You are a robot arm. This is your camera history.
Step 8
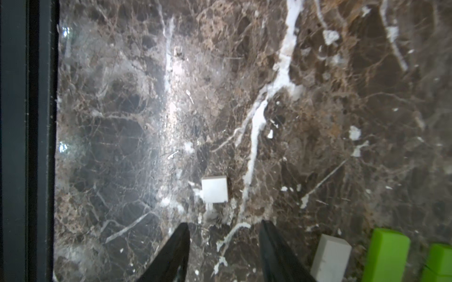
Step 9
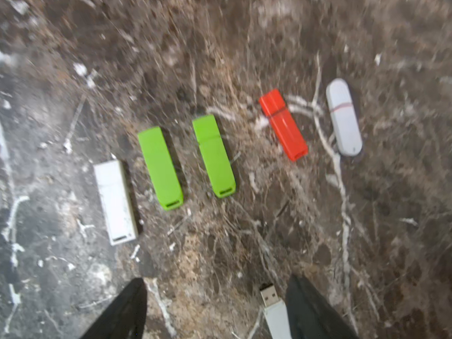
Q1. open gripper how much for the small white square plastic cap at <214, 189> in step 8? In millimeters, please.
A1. 17 mm.

